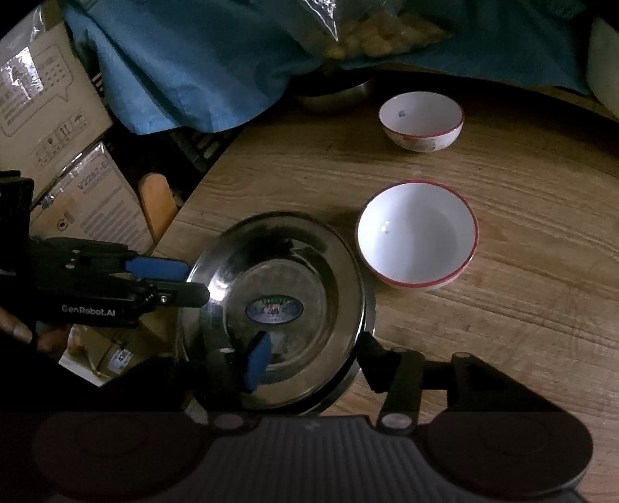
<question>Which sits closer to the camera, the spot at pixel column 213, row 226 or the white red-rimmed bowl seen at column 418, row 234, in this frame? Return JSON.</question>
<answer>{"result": "white red-rimmed bowl seen at column 418, row 234"}</answer>
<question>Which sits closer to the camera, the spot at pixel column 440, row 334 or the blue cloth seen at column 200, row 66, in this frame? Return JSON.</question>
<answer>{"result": "spot at pixel column 440, row 334"}</answer>
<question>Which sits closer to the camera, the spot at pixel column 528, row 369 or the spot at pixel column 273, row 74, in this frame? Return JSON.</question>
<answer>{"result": "spot at pixel column 528, row 369"}</answer>
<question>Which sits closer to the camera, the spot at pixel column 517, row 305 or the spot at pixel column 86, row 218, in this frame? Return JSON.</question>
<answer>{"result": "spot at pixel column 517, row 305"}</answer>
